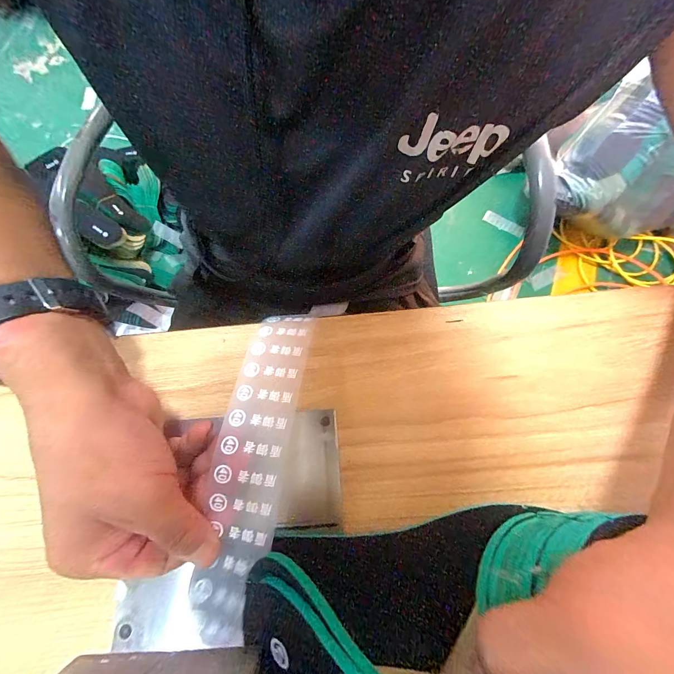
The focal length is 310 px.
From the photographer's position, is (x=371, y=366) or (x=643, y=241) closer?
(x=371, y=366)

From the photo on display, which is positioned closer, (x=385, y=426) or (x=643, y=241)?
(x=385, y=426)

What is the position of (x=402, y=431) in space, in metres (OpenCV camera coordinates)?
(0.046, 0.066, 0.220)

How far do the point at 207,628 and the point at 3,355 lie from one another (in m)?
0.17

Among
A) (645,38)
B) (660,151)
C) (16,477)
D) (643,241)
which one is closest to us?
(645,38)

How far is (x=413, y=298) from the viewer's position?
44.5 centimetres

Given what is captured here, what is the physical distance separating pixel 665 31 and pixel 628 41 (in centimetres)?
1.9

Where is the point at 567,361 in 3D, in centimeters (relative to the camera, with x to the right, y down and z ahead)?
(16.8, 1.8, 22.7)

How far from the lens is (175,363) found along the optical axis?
0.773ft

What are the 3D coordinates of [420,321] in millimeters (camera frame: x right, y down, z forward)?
(63, -12, 235)

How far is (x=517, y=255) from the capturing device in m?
1.03

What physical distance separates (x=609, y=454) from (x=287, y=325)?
9.41 inches

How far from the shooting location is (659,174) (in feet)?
2.58

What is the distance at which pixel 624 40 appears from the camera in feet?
0.53

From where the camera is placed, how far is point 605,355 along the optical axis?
227 millimetres

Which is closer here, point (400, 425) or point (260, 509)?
point (260, 509)

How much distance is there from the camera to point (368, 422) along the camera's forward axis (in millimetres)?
222

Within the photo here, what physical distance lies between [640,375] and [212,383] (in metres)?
0.31

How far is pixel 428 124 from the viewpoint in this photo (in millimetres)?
174

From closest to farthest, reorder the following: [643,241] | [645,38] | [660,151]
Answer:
[645,38] < [660,151] < [643,241]

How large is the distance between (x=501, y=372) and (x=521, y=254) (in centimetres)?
98.1

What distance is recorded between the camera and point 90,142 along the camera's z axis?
0.39 meters

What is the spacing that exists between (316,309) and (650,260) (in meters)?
1.29
